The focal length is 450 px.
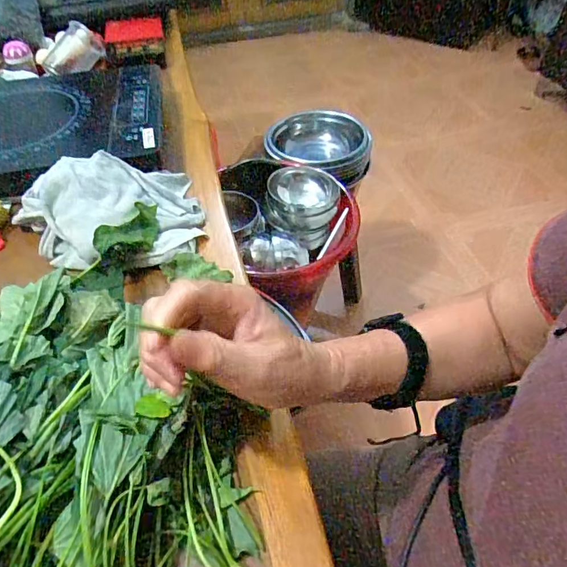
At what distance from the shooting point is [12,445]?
29.0cm

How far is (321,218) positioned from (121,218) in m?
0.40

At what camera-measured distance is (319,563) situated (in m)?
0.33

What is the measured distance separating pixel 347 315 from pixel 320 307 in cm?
8.2

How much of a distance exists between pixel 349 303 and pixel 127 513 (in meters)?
1.14

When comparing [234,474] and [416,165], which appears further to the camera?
[416,165]

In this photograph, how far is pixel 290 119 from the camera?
3.468 feet

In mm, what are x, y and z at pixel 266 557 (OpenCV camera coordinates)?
(-14, 192, 332)

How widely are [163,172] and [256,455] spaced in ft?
1.25

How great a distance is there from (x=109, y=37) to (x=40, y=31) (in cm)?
16.9

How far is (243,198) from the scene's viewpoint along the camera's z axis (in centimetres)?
78.5

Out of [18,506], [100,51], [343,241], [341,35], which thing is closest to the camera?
[18,506]

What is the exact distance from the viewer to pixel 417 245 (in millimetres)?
1624

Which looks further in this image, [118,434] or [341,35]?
[341,35]

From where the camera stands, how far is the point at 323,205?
785 mm

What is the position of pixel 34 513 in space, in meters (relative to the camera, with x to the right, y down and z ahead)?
(-0.155, 0.143, 0.275)

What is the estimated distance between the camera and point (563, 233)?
0.33m

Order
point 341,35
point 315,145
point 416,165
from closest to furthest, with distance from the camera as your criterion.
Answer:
point 315,145
point 416,165
point 341,35

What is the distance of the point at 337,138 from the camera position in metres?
1.03

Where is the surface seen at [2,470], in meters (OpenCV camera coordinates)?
(-0.176, 0.117, 0.273)

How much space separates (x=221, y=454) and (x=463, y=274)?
4.480 feet

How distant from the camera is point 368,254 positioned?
5.139 feet

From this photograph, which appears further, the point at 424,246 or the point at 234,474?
the point at 424,246
